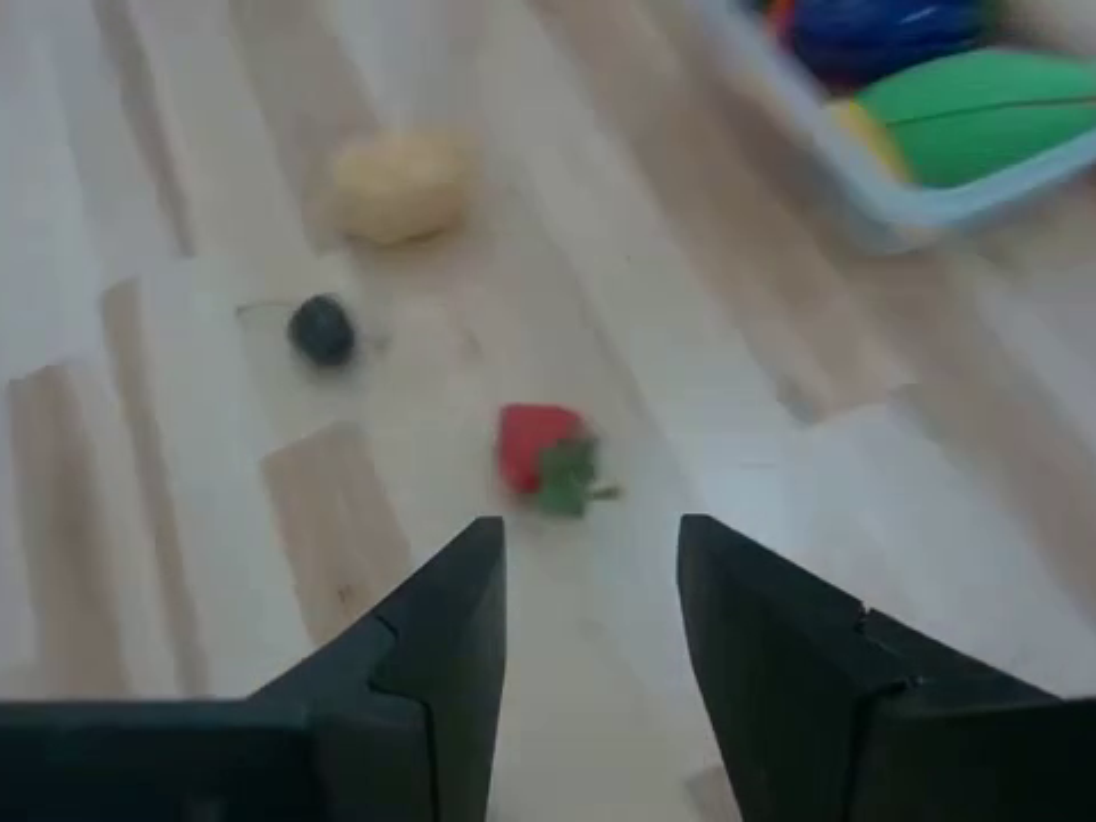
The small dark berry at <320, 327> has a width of 1.0 in.
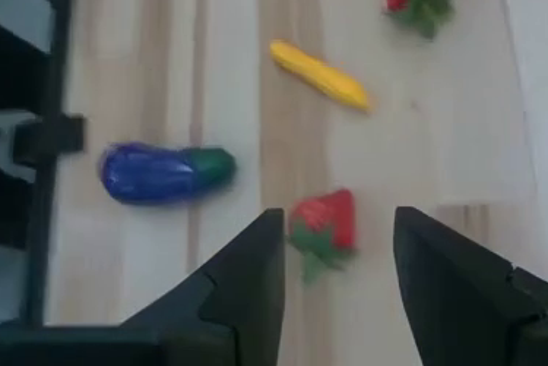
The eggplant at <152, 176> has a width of 1.1 in.
